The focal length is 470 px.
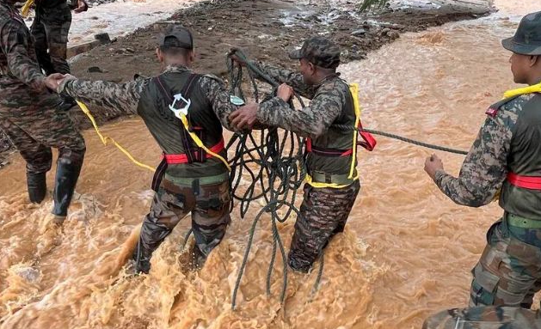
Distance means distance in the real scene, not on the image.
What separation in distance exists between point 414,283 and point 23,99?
3656 mm

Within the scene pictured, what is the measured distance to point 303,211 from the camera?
3.50 metres

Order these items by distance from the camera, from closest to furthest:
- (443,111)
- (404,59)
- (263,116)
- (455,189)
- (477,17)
(455,189), (263,116), (443,111), (404,59), (477,17)

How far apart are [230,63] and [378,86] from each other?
6.58 metres

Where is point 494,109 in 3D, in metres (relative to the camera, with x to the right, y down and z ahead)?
(1.10, -0.27, 2.21)

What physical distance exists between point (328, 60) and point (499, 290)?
169 centimetres

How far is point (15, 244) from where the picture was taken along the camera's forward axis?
4.34 metres

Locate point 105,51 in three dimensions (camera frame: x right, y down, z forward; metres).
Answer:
(-3.20, -2.20, 9.48)

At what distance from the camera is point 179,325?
3424 mm

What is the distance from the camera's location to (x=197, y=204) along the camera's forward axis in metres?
3.39

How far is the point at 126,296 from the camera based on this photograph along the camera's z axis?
3680mm

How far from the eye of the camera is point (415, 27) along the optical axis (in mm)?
14792

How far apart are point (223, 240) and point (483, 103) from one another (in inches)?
250

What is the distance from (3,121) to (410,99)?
265 inches

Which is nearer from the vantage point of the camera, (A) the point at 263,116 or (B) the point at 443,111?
(A) the point at 263,116

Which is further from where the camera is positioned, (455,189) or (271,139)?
(271,139)

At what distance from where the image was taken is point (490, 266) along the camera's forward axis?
238 cm

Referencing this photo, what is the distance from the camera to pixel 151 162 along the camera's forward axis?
5990mm

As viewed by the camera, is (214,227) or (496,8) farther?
(496,8)

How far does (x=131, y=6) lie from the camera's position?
1586 centimetres

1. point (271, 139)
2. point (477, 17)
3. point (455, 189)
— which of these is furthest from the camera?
point (477, 17)

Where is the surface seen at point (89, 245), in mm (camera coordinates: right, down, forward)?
(-1631, 739, 4347)

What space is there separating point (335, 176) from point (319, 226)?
1.42 feet
